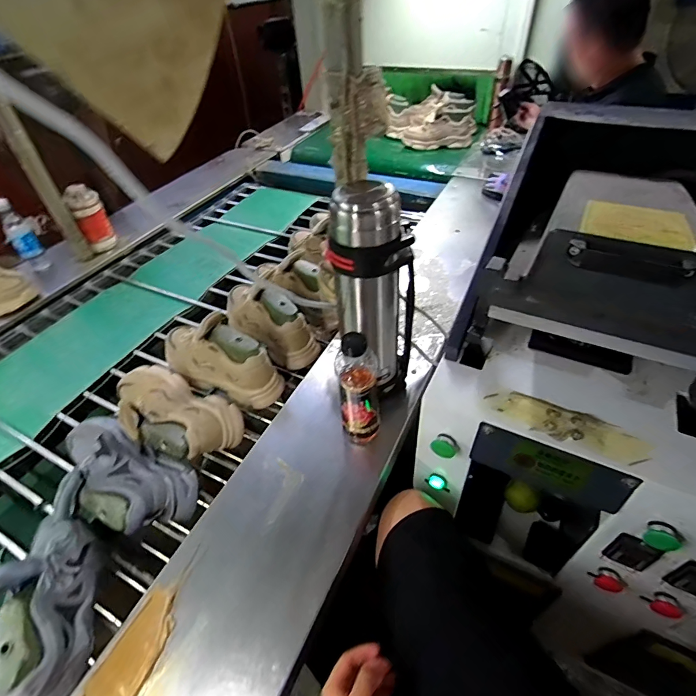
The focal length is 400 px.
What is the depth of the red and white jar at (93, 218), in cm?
122.7
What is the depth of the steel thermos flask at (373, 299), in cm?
67.6
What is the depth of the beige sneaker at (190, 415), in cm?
78.4
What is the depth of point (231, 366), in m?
0.812
